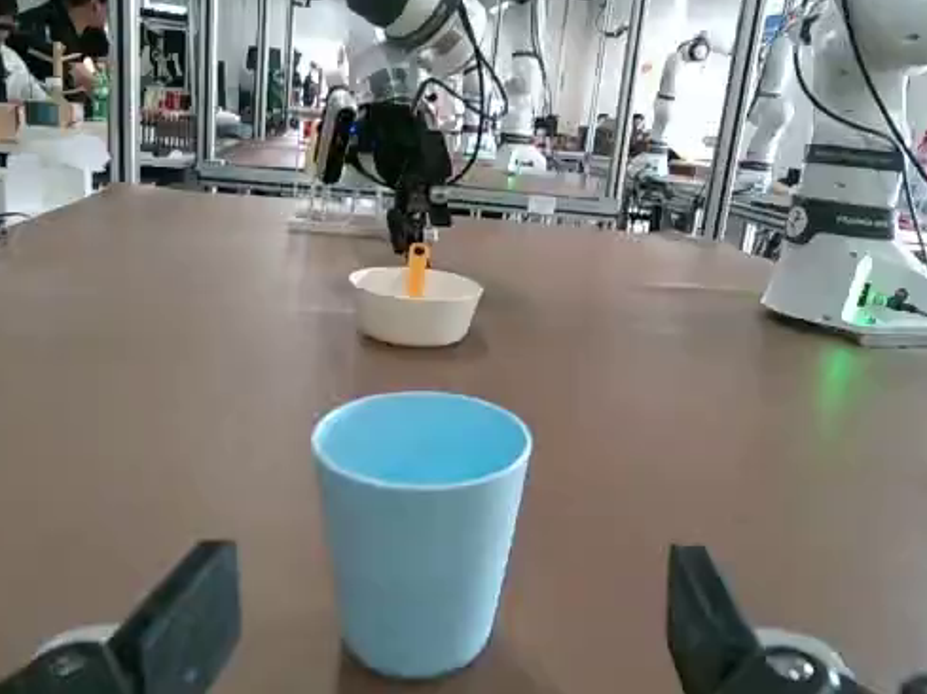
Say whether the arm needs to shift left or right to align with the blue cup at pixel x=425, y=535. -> Left, judging by the image.
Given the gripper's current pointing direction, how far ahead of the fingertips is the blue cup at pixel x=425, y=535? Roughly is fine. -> Approx. 3 in.
